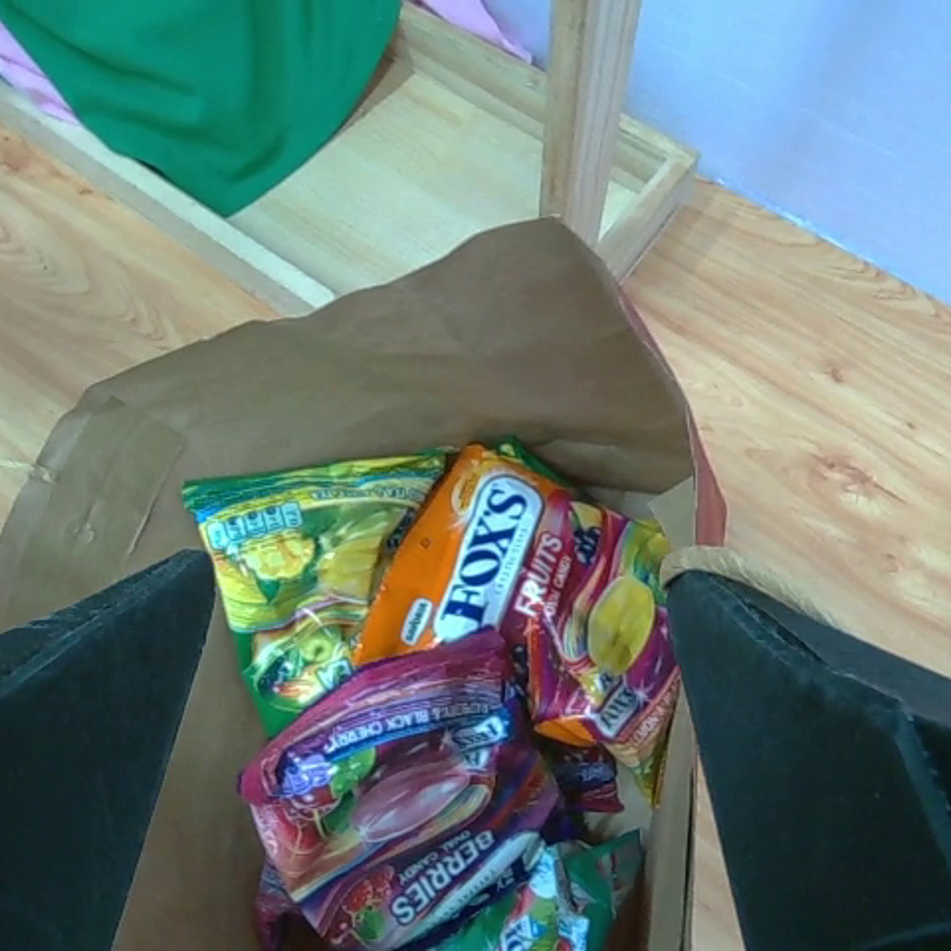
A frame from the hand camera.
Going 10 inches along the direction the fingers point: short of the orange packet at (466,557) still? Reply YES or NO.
NO.

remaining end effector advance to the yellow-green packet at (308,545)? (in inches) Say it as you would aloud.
Five inches.

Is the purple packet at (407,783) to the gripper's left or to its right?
Left.

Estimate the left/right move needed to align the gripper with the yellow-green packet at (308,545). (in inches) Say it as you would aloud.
Three inches left.

